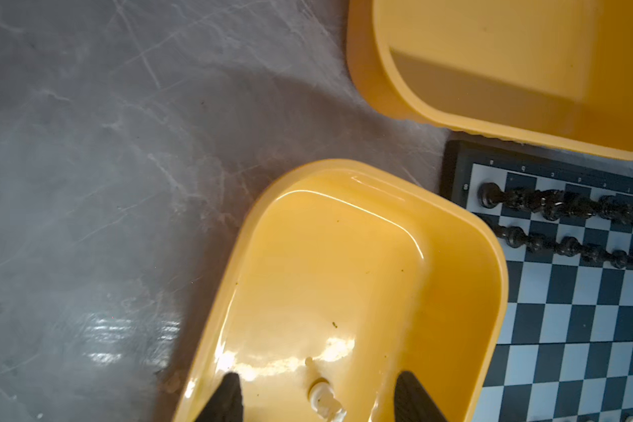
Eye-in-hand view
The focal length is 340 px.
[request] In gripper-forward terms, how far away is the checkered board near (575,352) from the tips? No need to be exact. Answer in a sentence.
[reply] The approach-axis offset between the TCP and the checkered board near (575,352) is 15 cm.
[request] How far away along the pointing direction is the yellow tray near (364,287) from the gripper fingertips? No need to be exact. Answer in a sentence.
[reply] In the gripper's forward direction, the gap from the tips to the yellow tray near (364,287) measures 13 cm.
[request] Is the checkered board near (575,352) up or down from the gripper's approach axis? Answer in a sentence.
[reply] To aim directly at the checkered board near (575,352), the end effector must shift, in its own frame, down.
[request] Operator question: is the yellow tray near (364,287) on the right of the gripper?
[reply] yep
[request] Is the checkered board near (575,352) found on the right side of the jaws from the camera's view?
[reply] yep
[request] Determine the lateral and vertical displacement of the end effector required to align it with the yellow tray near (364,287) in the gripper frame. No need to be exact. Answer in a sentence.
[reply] To center the yellow tray near (364,287) on the tool axis, the gripper moves 3 cm to the right and 7 cm down.
